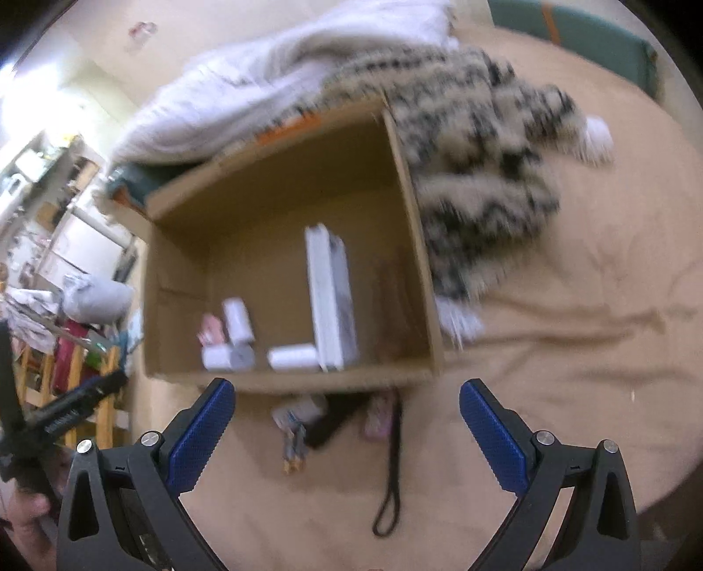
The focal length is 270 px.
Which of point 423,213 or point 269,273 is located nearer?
point 423,213

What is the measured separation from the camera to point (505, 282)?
21.8 centimetres

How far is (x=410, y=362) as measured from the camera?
212mm

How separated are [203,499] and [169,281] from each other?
27.2 cm

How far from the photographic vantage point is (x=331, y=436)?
0.221 m

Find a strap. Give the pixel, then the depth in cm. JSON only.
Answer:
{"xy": [390, 483], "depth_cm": 18.6}

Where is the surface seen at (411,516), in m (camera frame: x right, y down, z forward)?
(0.050, 0.172, 0.167)

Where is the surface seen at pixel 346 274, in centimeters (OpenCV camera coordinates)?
(-0.4, -2.9, 25.4)

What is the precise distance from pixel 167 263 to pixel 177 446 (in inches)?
11.18

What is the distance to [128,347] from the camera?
1264 millimetres

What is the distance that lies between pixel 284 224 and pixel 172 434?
27.0cm

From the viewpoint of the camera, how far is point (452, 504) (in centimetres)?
16.0

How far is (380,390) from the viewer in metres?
0.220

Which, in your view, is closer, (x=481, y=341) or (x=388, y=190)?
(x=481, y=341)

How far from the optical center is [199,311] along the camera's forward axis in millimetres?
314

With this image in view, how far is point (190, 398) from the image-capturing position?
300 millimetres

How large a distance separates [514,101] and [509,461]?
39.5cm

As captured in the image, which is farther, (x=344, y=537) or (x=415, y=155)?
(x=415, y=155)
